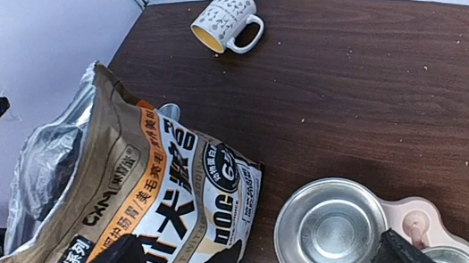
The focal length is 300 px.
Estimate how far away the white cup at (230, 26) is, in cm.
63.9
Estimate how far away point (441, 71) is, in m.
0.431
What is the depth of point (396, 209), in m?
0.314
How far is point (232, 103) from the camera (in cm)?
55.6
